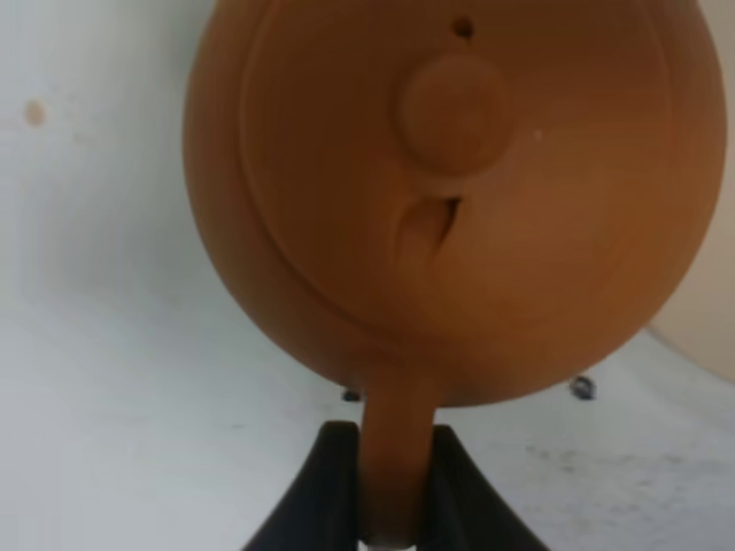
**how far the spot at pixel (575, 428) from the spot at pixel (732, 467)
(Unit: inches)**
1.7

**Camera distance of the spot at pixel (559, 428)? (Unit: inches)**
8.4

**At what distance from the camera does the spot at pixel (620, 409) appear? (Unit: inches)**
8.0

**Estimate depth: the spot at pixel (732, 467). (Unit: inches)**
7.7

